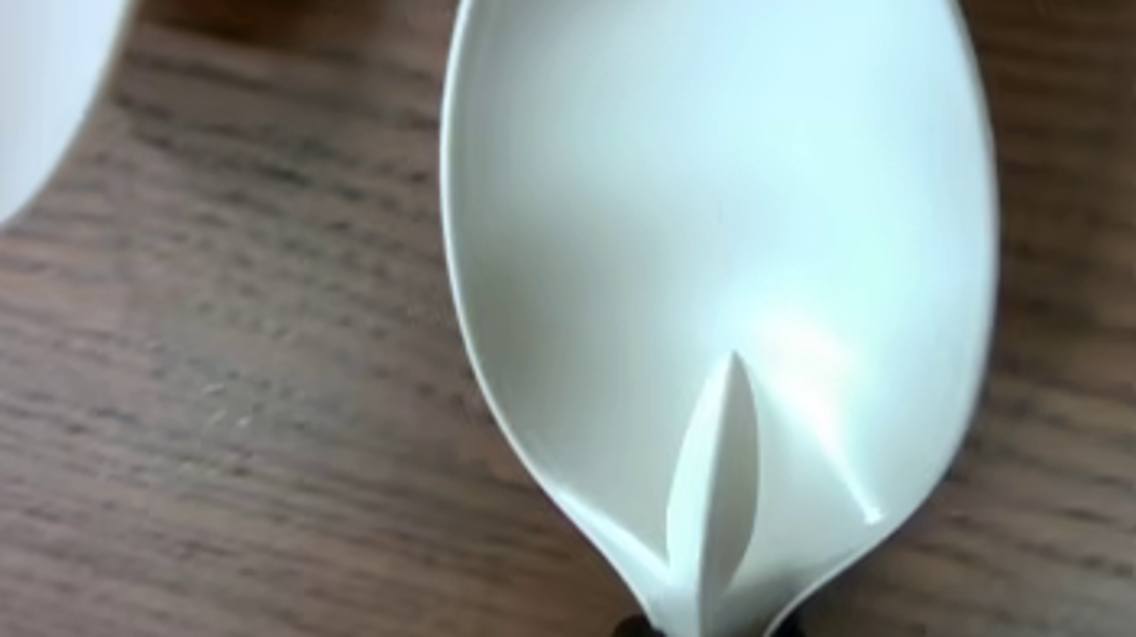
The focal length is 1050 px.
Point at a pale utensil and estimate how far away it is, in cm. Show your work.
Pixel: (713, 172)
Endpoints: (456, 301), (984, 125)
Span in the image = sqrt((984 - 456)^2 + (301 - 125)^2) = 557 px
Real span ≈ 4.0 cm
Distance = focal length * real span / span in the image = 1050 * 4.0 / 557 = 7.5 cm
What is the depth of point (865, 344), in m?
0.075
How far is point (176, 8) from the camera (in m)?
0.080
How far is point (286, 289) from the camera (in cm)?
8.8
